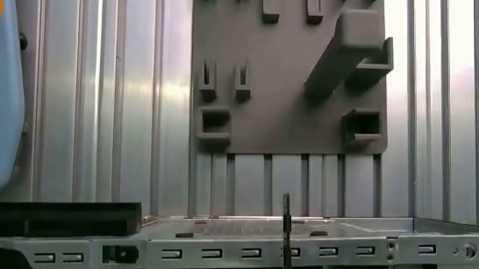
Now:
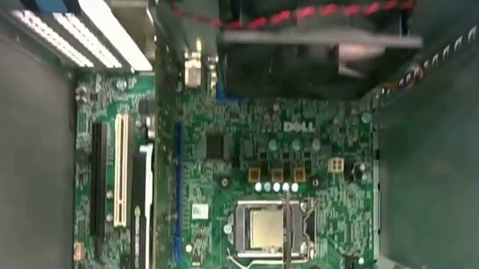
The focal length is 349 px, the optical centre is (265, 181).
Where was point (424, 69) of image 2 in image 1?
hidden
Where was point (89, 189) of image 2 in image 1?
out of view
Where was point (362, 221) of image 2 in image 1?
out of view
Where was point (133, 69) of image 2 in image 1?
hidden
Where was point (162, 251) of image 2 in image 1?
out of view
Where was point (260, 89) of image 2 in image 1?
hidden
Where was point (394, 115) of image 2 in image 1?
hidden
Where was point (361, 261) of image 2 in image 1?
out of view
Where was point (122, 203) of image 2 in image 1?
out of view
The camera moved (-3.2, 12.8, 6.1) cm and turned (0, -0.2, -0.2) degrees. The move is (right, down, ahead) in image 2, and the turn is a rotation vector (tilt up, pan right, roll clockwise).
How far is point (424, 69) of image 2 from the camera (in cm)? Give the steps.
Same point in image 1: hidden, so can't triangulate
Depth by eye ≈ 22.6 cm
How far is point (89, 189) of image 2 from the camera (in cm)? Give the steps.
Same point in image 1: out of view, so can't triangulate
Depth by eye ≈ 27.7 cm
